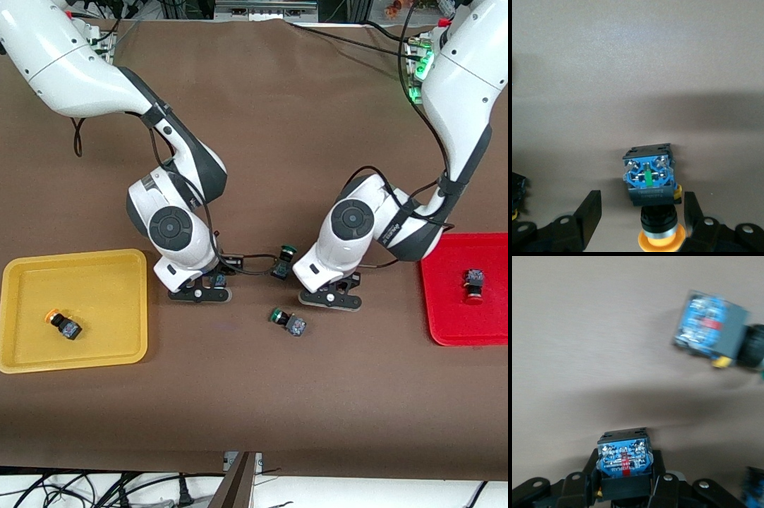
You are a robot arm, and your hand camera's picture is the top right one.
The hand-frame displacement from the fingertips to the yellow button at x=651, y=191 is 0.7 centimetres right, 1.7 centimetres up and 2.1 centimetres back.
